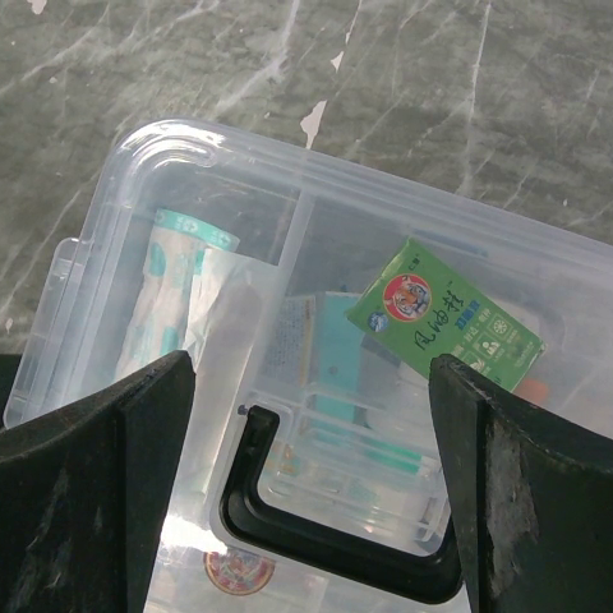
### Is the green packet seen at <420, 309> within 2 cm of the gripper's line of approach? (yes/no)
No

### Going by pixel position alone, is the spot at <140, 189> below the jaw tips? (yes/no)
No.

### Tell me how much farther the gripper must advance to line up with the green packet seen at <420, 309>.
It's 0.7 in.

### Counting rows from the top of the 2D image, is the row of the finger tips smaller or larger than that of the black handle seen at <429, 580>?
The row number is smaller for the finger tips.

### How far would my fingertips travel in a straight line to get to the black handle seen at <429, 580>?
3.0 in, roughly.

